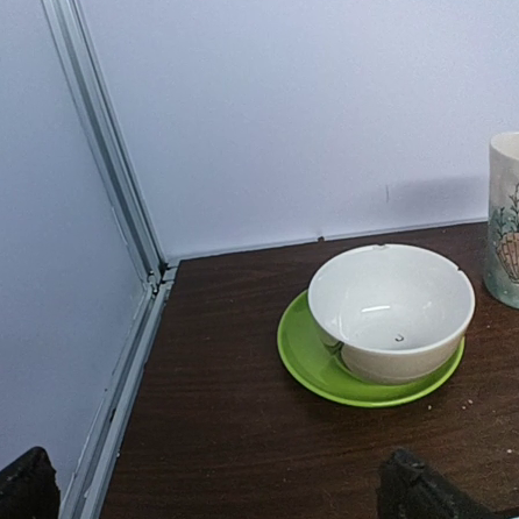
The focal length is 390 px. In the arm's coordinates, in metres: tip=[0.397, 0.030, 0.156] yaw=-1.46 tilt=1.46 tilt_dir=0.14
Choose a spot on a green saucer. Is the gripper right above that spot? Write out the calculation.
Green saucer: at (315, 369)
Spot straight below the gripper: below the image
Offset right in the image ≈ 0.046 m
Offset up in the image ≈ 0.152 m
Image right, in the arm's axes = (cos(yaw), sin(yaw)) = (cos(-1.46), sin(-1.46)) = (0.111, -0.994)
Image up, in the arm's axes = (-sin(yaw), cos(yaw)) = (0.994, 0.111)
Move = offset right × image right + offset up × image up = 0.046 × (0.111, -0.994) + 0.152 × (0.994, 0.111) = (0.156, -0.029) m
New position = tip + move = (0.397, 0.030) + (0.156, -0.029) = (0.553, 0.001) m
Length of the move = √(0.156² + (-0.029)²) = 0.159 m
Lined up (within 0.02 m)? 0.159 ≥ 0.02, so no
